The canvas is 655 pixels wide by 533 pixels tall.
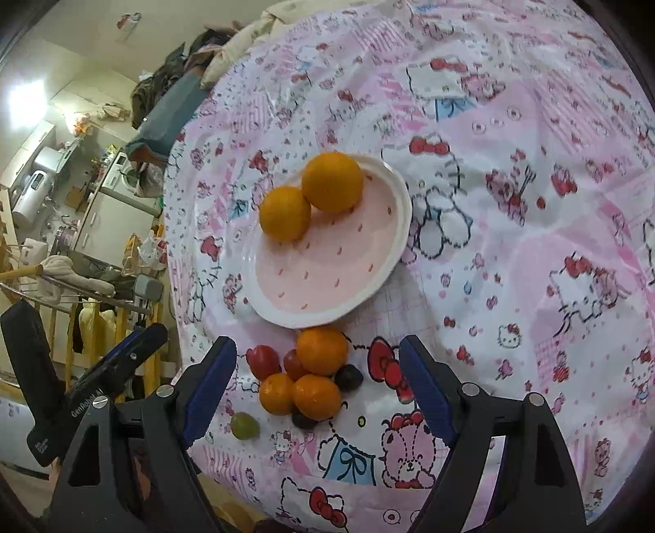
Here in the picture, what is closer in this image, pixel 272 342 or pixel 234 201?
pixel 272 342

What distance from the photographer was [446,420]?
62 mm

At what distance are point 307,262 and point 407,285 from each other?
0.118 meters

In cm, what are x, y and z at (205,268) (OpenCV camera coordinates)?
(-16.4, -0.7, 34.4)

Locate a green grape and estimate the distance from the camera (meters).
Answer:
(245, 425), 0.227 meters

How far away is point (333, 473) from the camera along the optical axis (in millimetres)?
164

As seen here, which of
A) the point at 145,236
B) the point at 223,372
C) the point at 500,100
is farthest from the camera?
the point at 145,236

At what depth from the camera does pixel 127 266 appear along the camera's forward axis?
1666 mm

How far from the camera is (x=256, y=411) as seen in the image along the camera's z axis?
24.3 centimetres

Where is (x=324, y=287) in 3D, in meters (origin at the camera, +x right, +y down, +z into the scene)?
(0.007, 0.014, 0.246)

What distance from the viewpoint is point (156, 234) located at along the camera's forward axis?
207.3 centimetres

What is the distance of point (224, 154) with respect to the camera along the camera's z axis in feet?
1.457

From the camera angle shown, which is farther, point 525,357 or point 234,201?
point 234,201

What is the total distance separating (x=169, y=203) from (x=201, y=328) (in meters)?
0.308

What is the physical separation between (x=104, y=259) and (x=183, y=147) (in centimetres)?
207.9

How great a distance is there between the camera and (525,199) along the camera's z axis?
151mm

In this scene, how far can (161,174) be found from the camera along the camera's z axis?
700 mm

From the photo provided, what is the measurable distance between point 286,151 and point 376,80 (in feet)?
0.582
